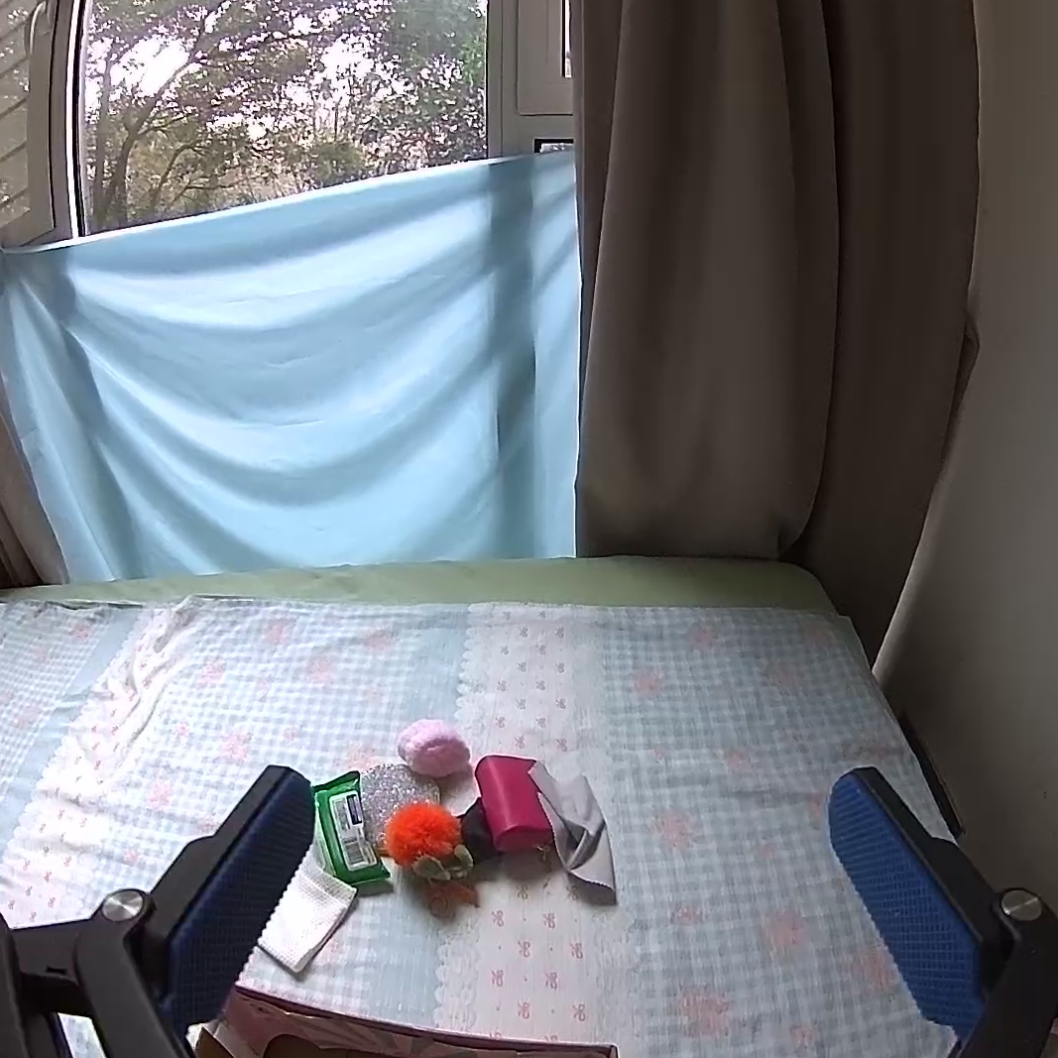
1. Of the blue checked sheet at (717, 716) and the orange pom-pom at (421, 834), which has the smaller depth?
The orange pom-pom, I think.
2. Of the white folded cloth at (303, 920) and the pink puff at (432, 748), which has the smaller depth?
The white folded cloth, I think.
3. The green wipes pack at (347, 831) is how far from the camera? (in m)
It's 0.541 metres away.
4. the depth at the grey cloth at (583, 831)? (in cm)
The depth is 56.7 centimetres.
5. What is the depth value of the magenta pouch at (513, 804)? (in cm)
About 56.1 centimetres from the camera.
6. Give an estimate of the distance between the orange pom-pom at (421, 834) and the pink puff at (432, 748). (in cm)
My estimate is 11.1 centimetres.
